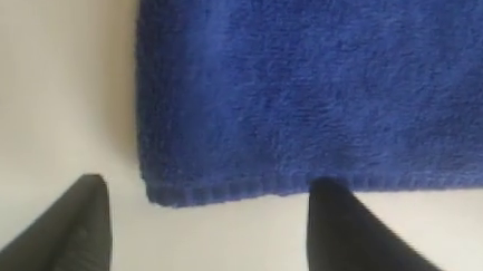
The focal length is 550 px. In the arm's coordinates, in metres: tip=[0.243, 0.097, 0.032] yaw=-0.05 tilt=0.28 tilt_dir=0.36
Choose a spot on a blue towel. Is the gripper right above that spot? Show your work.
Blue towel: pixel (351, 22)
Spot straight below the gripper: (178, 167)
Offset right in the picture ≈ 0.048 m
Offset up in the picture ≈ 0.037 m
Picture right, in the arm's axes = (cos(yaw), sin(yaw)) = (cos(-0.05), sin(-0.05)) = (0.999, -0.050)
Picture up, in the arm's axes = (-sin(yaw), cos(yaw)) = (0.050, 0.999)
Move = offset right × picture right + offset up × picture up = 0.048 × (0.999, -0.050) + 0.037 × (0.050, 0.999) = (0.050, 0.035) m
Target = tip + move = (0.243, 0.097) + (0.050, 0.035) = (0.293, 0.132) m
Length of the move = √(0.050² + 0.035²) = 0.061 m
Lined up (within 0.02 m)? 0.061 ≥ 0.02, so no
